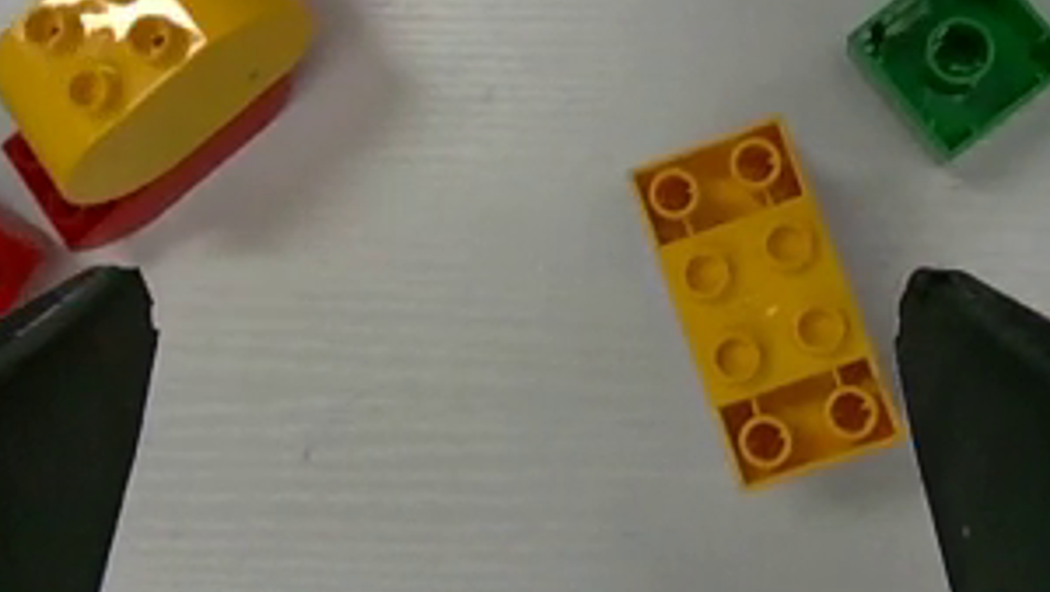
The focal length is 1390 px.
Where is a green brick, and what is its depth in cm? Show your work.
Location: (960, 50)
Opposite edges: (892, 104), (1024, 0)
Apparent size = sqrt((1024 - 892)^2 + (104 - 0)^2) = 168 px
Actual size: about 3.2 cm
Depth = focal length * actual size / apparent size = 1390 * 3.2 / 168 = 26.5 cm
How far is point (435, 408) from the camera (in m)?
0.302
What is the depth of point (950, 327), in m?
0.129
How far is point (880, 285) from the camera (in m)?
0.287
